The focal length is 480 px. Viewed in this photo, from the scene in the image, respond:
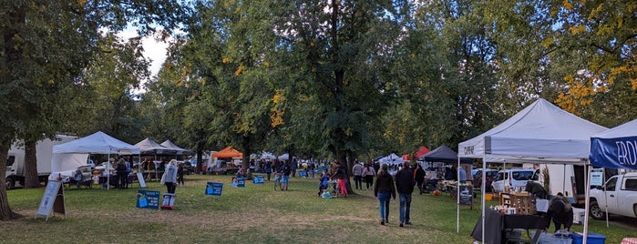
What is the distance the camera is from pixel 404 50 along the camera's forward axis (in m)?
20.5

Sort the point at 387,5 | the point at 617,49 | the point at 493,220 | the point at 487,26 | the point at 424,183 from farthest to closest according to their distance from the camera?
the point at 424,183 > the point at 387,5 > the point at 487,26 > the point at 617,49 > the point at 493,220

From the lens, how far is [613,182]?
16797 mm

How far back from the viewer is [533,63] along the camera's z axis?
44.6 feet

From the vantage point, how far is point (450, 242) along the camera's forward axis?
397 inches

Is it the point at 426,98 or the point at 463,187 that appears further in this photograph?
the point at 426,98

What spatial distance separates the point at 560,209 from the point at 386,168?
4073 mm

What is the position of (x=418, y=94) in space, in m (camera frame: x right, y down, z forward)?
(4.62, -1.28, 22.34)

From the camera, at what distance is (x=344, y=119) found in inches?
818

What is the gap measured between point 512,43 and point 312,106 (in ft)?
33.4

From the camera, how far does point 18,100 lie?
10445mm

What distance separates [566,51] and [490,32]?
9.01 feet

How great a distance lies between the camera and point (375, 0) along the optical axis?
20812 mm

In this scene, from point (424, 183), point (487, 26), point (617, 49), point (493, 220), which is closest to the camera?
point (493, 220)

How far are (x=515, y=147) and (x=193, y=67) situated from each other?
27.4 m

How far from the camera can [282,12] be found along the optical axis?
66.2 ft

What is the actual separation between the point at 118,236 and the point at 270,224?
145 inches

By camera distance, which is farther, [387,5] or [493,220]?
[387,5]

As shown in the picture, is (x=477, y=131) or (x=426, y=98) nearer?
(x=426, y=98)

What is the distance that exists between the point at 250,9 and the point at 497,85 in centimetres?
1617

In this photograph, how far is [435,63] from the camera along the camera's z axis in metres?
22.4

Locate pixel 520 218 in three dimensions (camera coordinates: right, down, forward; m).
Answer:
(3.67, 1.76, 8.78)

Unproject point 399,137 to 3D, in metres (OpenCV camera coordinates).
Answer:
(5.59, 1.04, 33.38)
